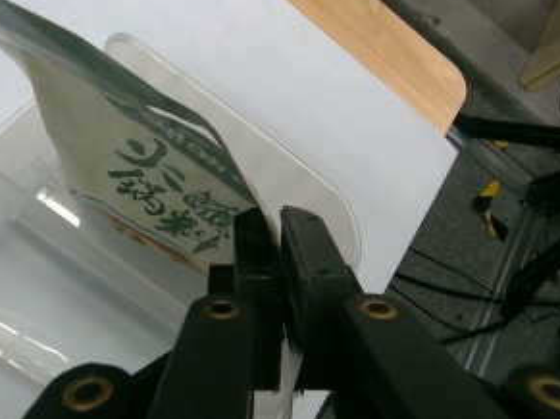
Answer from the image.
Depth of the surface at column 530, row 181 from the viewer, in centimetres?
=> Around 121.7 cm.
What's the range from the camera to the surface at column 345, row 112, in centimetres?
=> Around 29.3 cm.
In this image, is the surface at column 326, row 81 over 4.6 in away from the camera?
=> Yes.
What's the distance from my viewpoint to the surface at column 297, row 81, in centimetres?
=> Around 28.5 cm.
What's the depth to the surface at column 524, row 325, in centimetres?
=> Around 111.5 cm.
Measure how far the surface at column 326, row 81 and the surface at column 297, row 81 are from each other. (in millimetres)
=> Around 22 mm.
